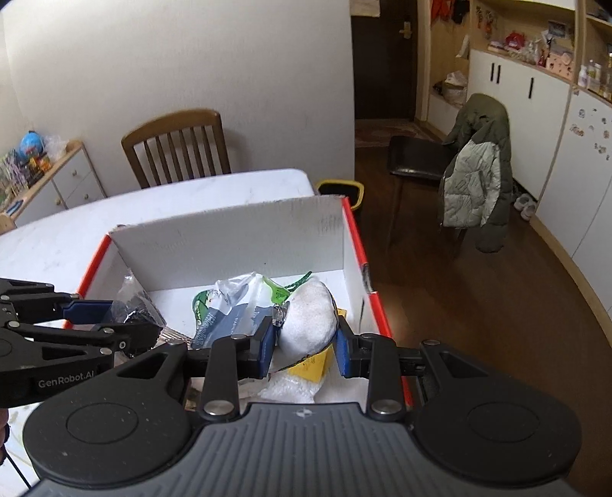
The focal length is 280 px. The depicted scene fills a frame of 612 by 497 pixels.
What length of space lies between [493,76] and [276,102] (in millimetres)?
1593

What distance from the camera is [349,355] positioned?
0.322 feet

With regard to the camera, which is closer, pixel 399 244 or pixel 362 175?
pixel 399 244

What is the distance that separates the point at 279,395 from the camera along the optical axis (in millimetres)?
232

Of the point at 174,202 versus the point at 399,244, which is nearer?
the point at 174,202

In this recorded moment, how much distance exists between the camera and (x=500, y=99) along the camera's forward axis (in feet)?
4.567

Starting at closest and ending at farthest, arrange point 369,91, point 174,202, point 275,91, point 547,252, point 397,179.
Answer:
1. point 174,202
2. point 275,91
3. point 397,179
4. point 547,252
5. point 369,91

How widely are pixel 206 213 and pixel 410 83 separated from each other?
9.656ft

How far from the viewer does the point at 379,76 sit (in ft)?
7.574

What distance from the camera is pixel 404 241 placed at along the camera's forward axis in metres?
1.471

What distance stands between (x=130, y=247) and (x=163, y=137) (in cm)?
95.1

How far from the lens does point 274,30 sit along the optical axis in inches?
33.36

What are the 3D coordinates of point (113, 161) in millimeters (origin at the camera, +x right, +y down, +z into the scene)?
(-919, -457, 1109)

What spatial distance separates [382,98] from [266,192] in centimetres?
260.8

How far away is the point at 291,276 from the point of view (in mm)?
351

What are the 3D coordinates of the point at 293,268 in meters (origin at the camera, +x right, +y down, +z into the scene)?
(-0.012, 0.016, 0.344)

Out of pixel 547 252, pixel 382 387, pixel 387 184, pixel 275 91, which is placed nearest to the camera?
pixel 382 387

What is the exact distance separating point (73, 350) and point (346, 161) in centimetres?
134.2

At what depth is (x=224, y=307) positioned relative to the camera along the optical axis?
258 millimetres

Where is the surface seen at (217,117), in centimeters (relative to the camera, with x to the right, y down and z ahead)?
(-31.2, -50.5, 93.4)

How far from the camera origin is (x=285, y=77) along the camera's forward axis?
997 mm

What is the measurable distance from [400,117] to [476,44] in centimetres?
125.3

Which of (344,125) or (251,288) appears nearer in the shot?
(251,288)
